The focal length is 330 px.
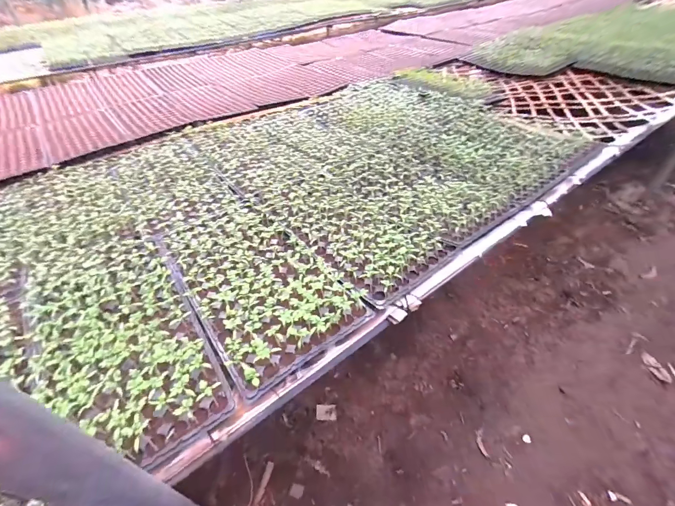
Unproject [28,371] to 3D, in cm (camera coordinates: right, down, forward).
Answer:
(-57.4, 22.0, 60.7)

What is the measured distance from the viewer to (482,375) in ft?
4.633

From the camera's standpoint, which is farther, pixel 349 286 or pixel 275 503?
pixel 275 503

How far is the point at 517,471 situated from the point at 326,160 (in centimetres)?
131.8

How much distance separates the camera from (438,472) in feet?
3.959

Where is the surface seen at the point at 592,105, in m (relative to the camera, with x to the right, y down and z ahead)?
(1.209, -0.699, 1.546)

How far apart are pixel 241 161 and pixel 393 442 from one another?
1.199 metres

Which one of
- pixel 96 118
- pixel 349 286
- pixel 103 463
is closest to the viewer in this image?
pixel 103 463

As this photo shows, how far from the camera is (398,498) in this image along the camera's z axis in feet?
3.787

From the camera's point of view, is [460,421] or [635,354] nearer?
[460,421]

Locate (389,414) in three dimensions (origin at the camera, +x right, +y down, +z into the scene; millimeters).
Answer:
(216, 668, 1348)

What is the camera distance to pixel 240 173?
108.8 centimetres

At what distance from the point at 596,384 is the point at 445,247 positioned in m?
1.146

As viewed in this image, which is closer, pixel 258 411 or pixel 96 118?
pixel 258 411

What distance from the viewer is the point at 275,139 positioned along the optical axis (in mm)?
1332

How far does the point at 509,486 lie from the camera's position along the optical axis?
114.5cm

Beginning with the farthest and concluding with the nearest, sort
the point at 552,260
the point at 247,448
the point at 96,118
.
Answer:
1. the point at 552,260
2. the point at 96,118
3. the point at 247,448

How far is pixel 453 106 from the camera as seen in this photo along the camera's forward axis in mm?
1419

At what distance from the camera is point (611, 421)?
118.7 centimetres

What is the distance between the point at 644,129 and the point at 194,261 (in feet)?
5.486

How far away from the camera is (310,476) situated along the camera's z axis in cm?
119.3

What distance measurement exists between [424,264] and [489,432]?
3.069ft

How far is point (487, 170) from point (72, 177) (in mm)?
1425
